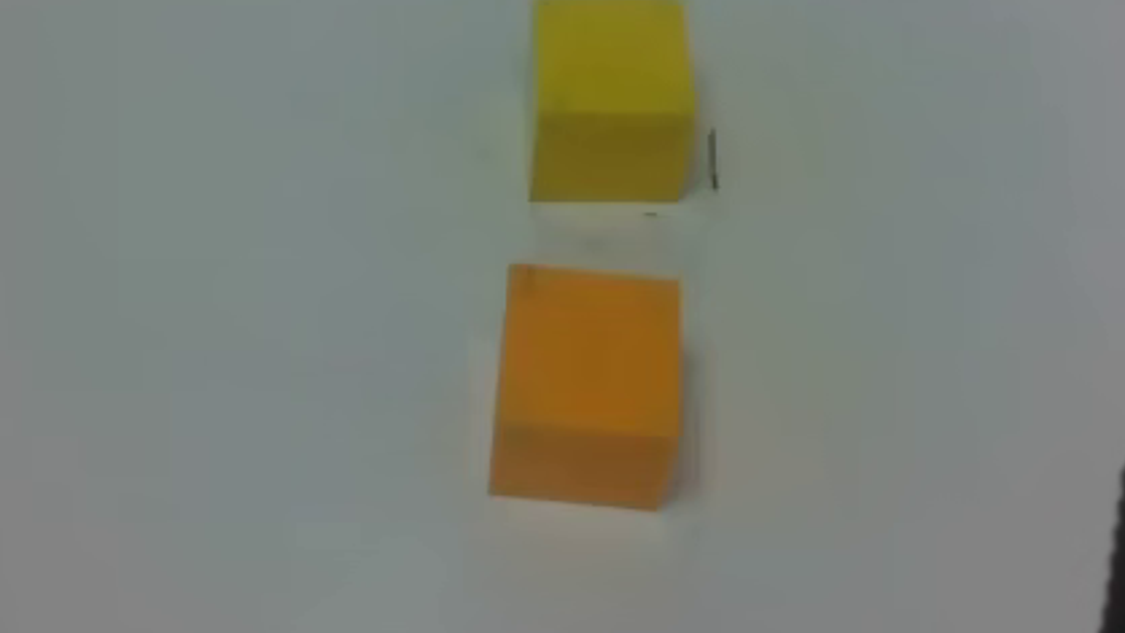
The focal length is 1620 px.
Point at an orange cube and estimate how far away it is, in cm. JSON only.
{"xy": [590, 386], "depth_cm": 35.6}
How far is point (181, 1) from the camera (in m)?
0.473
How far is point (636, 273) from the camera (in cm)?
41.5
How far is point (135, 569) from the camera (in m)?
0.363
